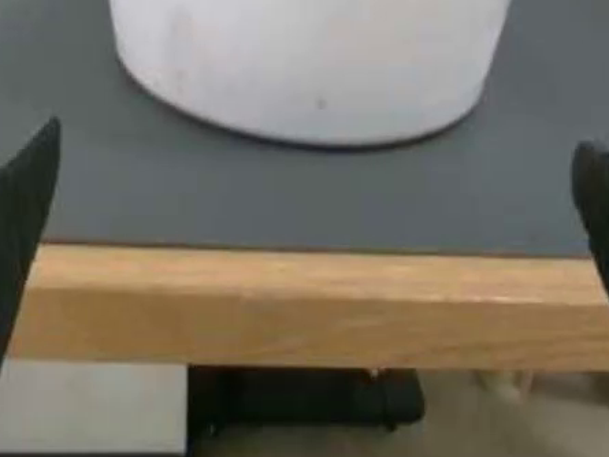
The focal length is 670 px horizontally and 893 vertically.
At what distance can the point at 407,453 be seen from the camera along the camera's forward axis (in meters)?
1.289

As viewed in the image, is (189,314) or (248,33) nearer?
(189,314)

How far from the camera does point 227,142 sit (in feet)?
0.962

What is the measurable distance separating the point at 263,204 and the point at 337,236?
3.1 centimetres

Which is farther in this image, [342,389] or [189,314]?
[342,389]

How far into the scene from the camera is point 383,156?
0.302 m

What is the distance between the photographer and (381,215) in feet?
0.872

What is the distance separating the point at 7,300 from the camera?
106 mm

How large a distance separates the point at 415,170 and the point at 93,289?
5.69 inches

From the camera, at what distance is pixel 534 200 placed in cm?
29.0

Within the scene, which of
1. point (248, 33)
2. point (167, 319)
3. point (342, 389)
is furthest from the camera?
point (342, 389)

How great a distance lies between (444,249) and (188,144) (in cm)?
11.4

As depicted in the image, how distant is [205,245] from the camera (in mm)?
239

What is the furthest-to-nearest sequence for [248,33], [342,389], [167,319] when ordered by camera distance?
[342,389]
[248,33]
[167,319]

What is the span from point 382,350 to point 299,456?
1.053 m

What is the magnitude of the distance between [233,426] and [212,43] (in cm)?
106.7

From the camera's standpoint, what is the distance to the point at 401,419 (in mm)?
1309

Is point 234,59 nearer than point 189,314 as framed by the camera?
No

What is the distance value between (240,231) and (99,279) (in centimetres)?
5.3

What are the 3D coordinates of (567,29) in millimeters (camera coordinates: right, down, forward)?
(183, -105, 469)

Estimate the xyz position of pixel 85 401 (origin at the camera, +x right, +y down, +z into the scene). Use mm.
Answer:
(-366, 215, 1094)

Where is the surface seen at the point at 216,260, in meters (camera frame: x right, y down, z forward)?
(-0.032, 0.008, 0.237)

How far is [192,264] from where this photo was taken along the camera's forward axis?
0.769 ft
